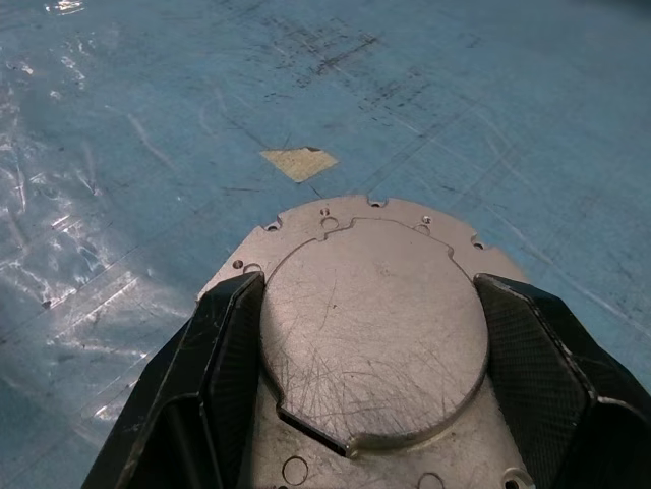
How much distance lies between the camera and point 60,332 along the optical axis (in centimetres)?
13.9

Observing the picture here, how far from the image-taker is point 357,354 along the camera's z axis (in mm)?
88

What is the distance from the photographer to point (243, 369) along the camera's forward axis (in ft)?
0.265

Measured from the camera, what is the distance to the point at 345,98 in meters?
0.216

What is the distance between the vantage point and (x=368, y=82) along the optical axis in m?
0.225

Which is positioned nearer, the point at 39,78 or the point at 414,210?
the point at 414,210

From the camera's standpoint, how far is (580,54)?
24.8 cm

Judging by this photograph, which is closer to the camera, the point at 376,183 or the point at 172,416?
the point at 172,416

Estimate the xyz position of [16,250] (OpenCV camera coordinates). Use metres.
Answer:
(-0.120, 0.001, 0.157)

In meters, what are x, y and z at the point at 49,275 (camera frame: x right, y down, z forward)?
(-0.103, 0.011, 0.151)

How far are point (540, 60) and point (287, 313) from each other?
0.799ft

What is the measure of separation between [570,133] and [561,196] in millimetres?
47

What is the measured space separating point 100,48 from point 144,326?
0.190m

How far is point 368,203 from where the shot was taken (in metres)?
0.126

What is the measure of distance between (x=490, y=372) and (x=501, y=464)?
19 mm

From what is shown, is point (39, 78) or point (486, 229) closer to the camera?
point (486, 229)

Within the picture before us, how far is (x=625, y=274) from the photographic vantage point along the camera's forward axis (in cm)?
15.8
